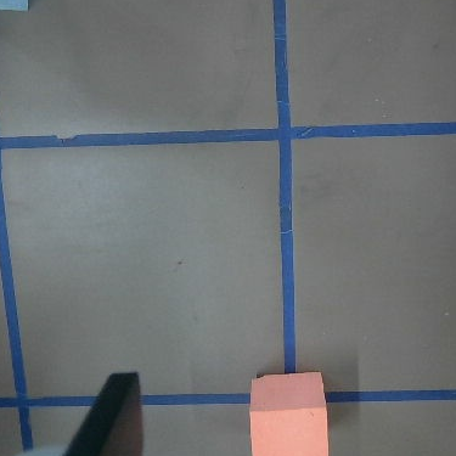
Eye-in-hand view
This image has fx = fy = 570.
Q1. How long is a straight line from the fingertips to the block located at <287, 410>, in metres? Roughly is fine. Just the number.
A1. 0.31

